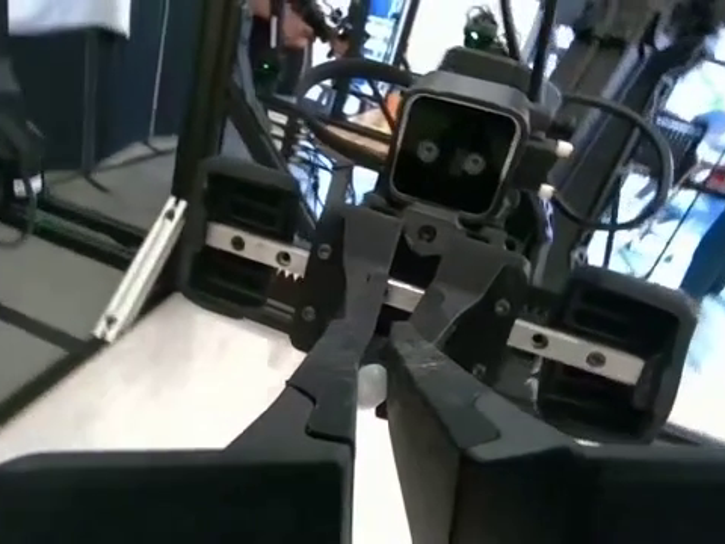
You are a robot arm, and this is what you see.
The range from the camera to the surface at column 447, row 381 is 79 mm.
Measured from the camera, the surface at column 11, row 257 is 507 mm away.
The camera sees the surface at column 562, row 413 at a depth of 189 mm.
